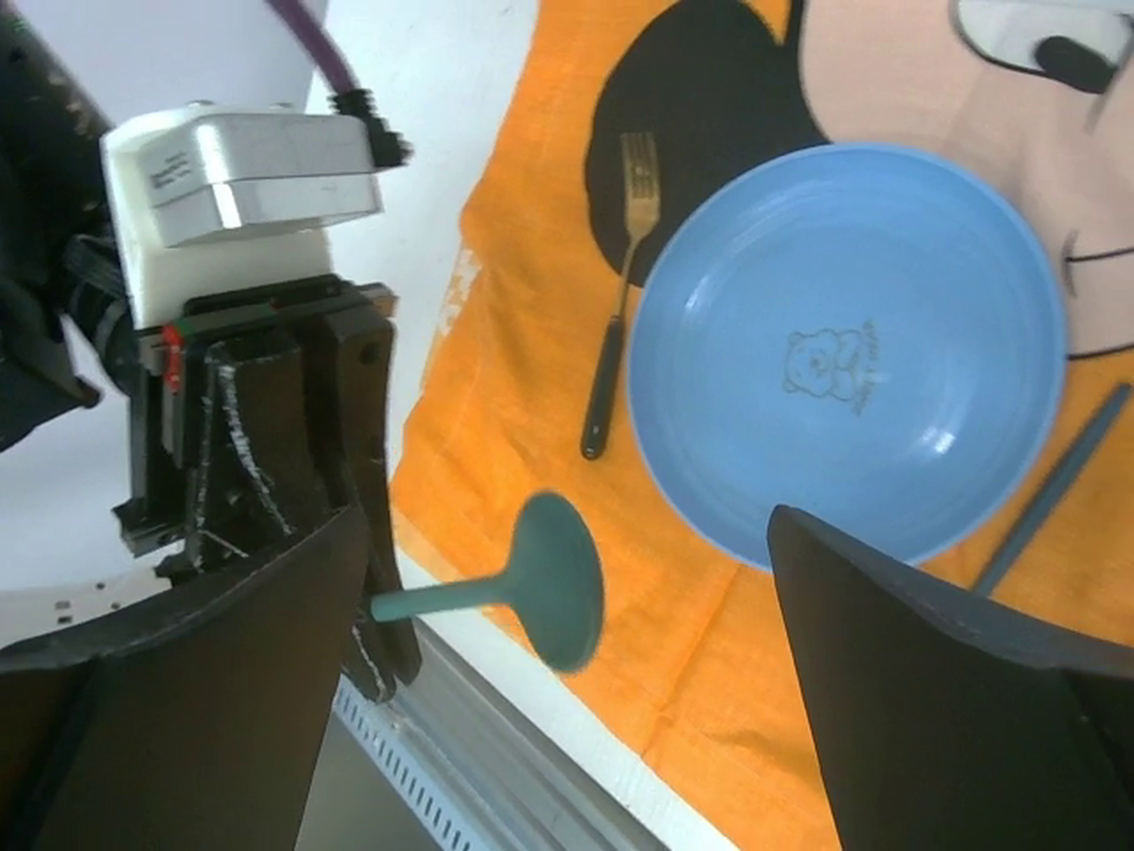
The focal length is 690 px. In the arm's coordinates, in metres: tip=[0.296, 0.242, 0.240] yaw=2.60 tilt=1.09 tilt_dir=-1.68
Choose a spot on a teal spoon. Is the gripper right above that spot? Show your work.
Teal spoon: at (550, 584)
Where the gripper would land: (588, 514)
Error right in the picture ≈ -0.012 m
Error up in the picture ≈ -0.017 m
Picture right, in the arm's axes = (cos(yaw), sin(yaw)) = (cos(2.60), sin(2.60)) = (-0.857, 0.516)
Picture up, in the arm's axes = (-sin(yaw), cos(yaw)) = (-0.516, -0.857)
Move = error right × picture right + error up × picture up = -0.012 × (-0.857, 0.516) + (-0.017) × (-0.516, -0.857) = (0.019, 0.008) m
Target = tip + move = (0.296, 0.242) + (0.019, 0.008) = (0.315, 0.250) m
Distance to move = √(0.019² + 0.008²) = 0.021 m
Lined up (within 0.02 m)? 0.021 ≥ 0.02, so no
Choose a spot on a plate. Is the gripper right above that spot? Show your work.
Plate: at (847, 341)
Where the gripper would land: (588, 514)
Error right in the picture ≈ -0.005 m, after correcting for the viewing angle (in raw pixels, the point is right of the landing spot)
Error up in the picture ≈ 0.070 m
Picture right, in the arm's axes = (cos(yaw), sin(yaw)) = (cos(2.60), sin(2.60)) = (-0.857, 0.516)
Picture up, in the arm's axes = (-sin(yaw), cos(yaw)) = (-0.516, -0.857)
Move = error right × picture right + error up × picture up = -0.005 × (-0.857, 0.516) + 0.070 × (-0.516, -0.857) = (-0.032, -0.063) m
Target = tip + move = (0.296, 0.242) + (-0.032, -0.063) = (0.264, 0.179) m
Distance to move = √((-0.032)² + (-0.063)²) = 0.071 m
Lined up (within 0.02 m)? 0.071 ≥ 0.02, so no
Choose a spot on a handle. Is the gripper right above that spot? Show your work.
Handle: at (596, 426)
Where the gripper would land: (588, 514)
Error right in the picture ≈ -0.154 m
Error up in the picture ≈ 0.037 m
Picture right, in the arm's axes = (cos(yaw), sin(yaw)) = (cos(2.60), sin(2.60)) = (-0.857, 0.516)
Picture up, in the arm's axes = (-sin(yaw), cos(yaw)) = (-0.516, -0.857)
Move = error right × picture right + error up × picture up = -0.154 × (-0.857, 0.516) + 0.037 × (-0.516, -0.857) = (0.113, -0.111) m
Target = tip + move = (0.296, 0.242) + (0.113, -0.111) = (0.409, 0.131) m
Distance to move = √(0.113² + (-0.111)²) = 0.158 m
Lined up (within 0.02 m)? 0.158 ≥ 0.02, so no
